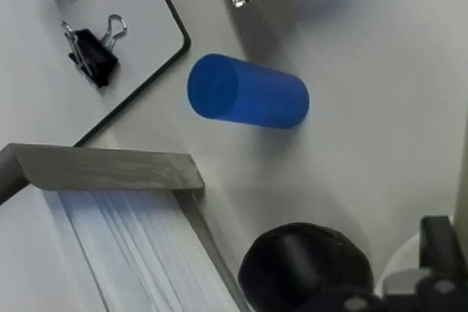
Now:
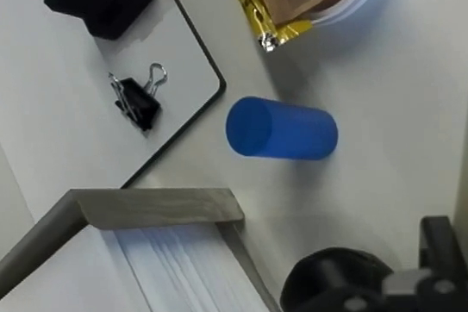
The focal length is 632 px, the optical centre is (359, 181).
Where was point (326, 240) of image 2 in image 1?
[290, 215]
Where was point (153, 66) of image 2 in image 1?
[112, 18]
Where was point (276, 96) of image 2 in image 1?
[244, 56]
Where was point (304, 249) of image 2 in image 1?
[267, 223]
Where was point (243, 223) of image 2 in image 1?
[202, 192]
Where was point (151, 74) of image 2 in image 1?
[109, 26]
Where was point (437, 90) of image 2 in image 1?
[417, 60]
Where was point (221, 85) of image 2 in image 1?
[185, 42]
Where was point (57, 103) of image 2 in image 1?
[5, 52]
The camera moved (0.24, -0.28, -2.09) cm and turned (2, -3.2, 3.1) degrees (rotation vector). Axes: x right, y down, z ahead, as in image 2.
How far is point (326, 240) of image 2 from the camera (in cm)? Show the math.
Same point in image 1: (290, 215)
Lens distortion: small
Without the rotation = (290, 215) rotated by (-2, 3.2, -3.1) degrees = (328, 240)
Parallax in x = 328 - 326 = 2 px, too small to triangulate
Depth ≈ 36.5 cm
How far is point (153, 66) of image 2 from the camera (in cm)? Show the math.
Same point in image 1: (112, 18)
Lens distortion: small
Without the rotation = (112, 18) rotated by (-2, 3.2, -3.1) degrees = (146, 57)
Parallax in y = 57 - 66 = -9 px, too small to triangulate
Depth ≈ 43.3 cm
